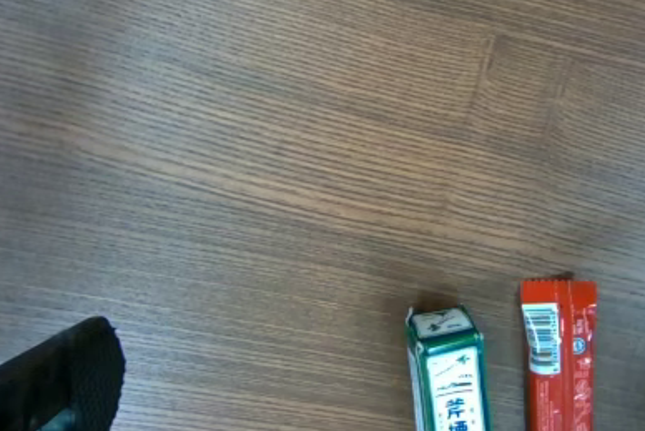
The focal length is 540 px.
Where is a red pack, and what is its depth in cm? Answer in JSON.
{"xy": [559, 302], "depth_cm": 24.8}
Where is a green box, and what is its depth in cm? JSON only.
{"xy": [448, 363], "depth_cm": 22.4}
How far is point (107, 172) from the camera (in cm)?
22.7
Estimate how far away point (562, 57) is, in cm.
24.2
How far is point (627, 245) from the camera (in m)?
0.256
